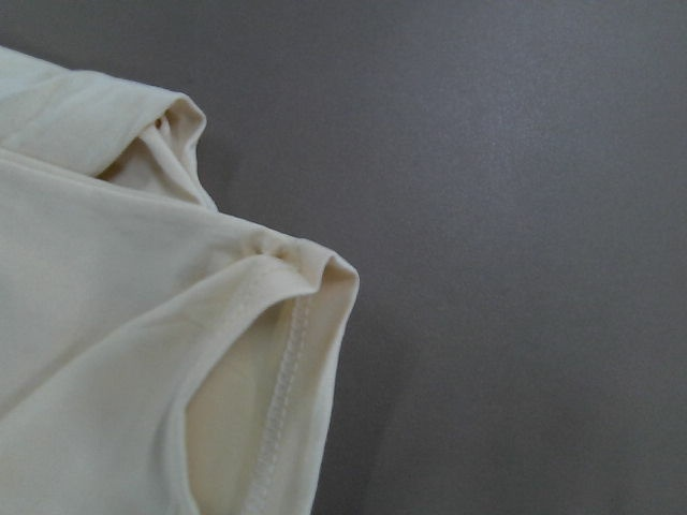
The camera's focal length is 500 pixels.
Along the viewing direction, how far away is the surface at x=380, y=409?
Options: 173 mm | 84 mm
173 mm
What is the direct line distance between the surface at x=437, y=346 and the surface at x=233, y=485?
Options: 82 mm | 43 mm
82 mm
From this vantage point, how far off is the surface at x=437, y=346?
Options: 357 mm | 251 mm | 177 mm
177 mm
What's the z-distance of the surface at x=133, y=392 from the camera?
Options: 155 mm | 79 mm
155 mm
